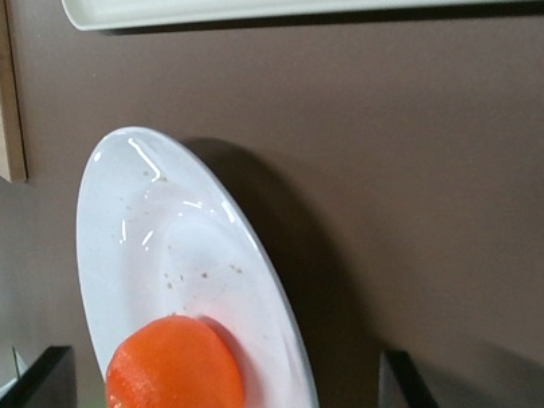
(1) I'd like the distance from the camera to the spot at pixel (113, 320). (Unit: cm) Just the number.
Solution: 34.5
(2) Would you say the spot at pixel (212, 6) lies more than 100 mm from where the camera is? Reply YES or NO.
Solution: YES
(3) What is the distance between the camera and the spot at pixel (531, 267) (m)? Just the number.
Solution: 0.149
